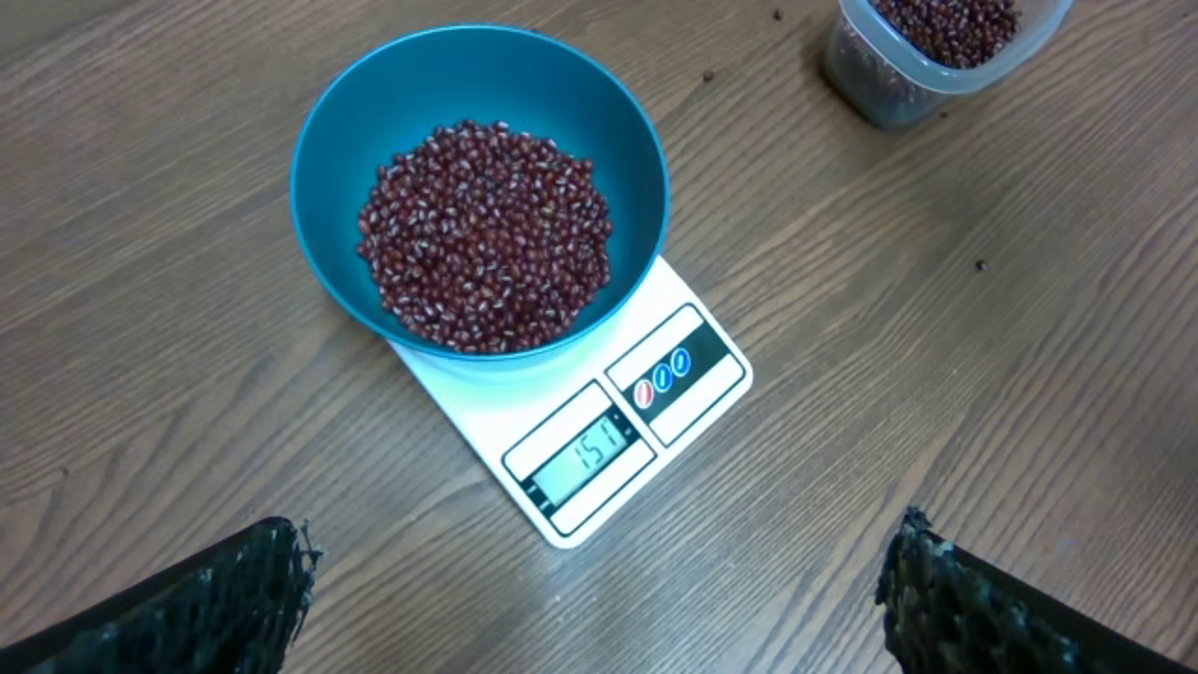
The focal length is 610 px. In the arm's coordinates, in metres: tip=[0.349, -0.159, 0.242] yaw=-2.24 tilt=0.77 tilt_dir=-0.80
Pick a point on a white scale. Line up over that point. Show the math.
White scale: pixel (575, 420)
Going straight down, the gripper lands at: (540, 539)
Gap right in the picture ≈ 0.016 m
Gap up in the picture ≈ 0.061 m
Picture right, in the arm's axes = (cos(yaw), sin(yaw)) = (cos(-2.24), sin(-2.24)) = (-0.620, -0.784)
Picture up, in the arm's axes = (-sin(yaw), cos(yaw)) = (0.784, -0.620)
Move = gap right · picture right + gap up · picture up = 0.016 · (-0.620, -0.784) + 0.061 · (0.784, -0.620) = (0.038, -0.050) m
New position = tip + move = (0.349, -0.159) + (0.038, -0.050) = (0.387, -0.209) m
Length of the move = √(0.038² + (-0.050)²) = 0.063 m
Lined up before moving (within 0.02 m)? 0.063 ≥ 0.02, so no
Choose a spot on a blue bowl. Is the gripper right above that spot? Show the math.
Blue bowl: pixel (483, 73)
Going straight down, the gripper lands at: (540, 539)
Gap right in the picture ≈ -0.041 m
Gap up in the picture ≈ 0.228 m
Picture right, in the arm's axes = (cos(yaw), sin(yaw)) = (cos(-2.24), sin(-2.24)) = (-0.620, -0.784)
Picture up, in the arm's axes = (-sin(yaw), cos(yaw)) = (0.784, -0.620)
Move = gap right · picture right + gap up · picture up = -0.041 · (-0.620, -0.784) + 0.228 · (0.784, -0.620) = (0.204, -0.109) m
New position = tip + move = (0.349, -0.159) + (0.204, -0.109) = (0.553, -0.268) m
Length of the move = √(0.204² + (-0.109)²) = 0.231 m
Lined up (within 0.02 m)? 0.231 ≥ 0.02, so no
